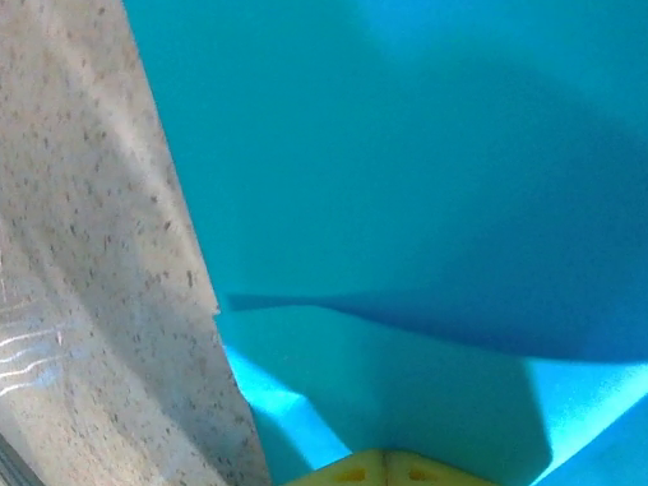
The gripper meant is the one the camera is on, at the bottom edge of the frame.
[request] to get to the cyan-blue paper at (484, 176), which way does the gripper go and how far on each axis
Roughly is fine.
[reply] right: 1 cm / up: 6 cm / back: 0 cm
